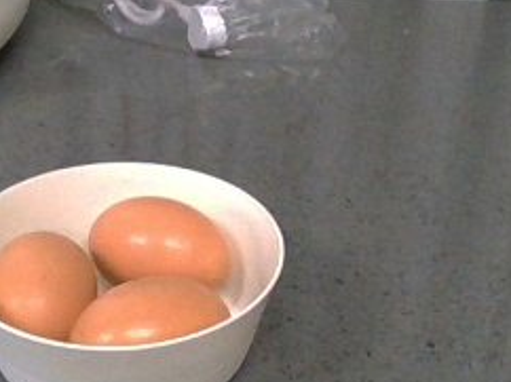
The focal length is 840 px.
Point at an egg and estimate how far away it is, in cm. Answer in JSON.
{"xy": [157, 309], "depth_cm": 27.7}
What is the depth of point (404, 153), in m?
0.472
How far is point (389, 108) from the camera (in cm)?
52.5
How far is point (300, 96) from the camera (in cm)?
54.0
